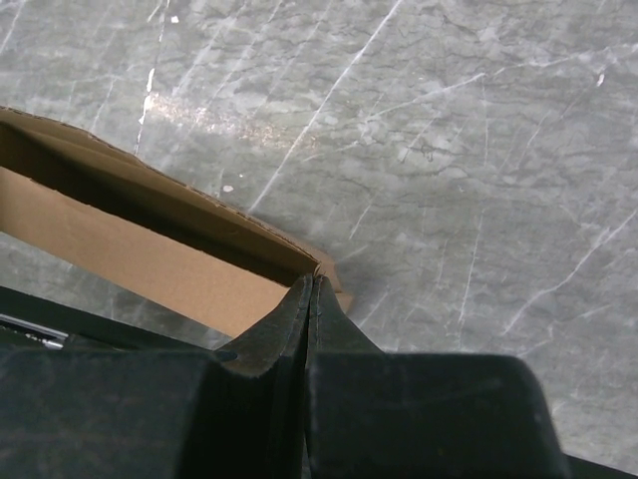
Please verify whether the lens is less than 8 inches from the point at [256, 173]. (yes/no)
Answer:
No.
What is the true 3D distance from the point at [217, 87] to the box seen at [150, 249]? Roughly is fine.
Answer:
7 inches.
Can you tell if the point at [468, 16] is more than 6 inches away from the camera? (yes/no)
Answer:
Yes.
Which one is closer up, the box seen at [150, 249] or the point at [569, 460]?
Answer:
The box seen at [150, 249].
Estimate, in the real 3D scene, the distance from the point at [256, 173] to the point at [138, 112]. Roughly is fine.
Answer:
4 inches.
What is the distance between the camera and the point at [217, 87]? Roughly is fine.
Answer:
12 inches.
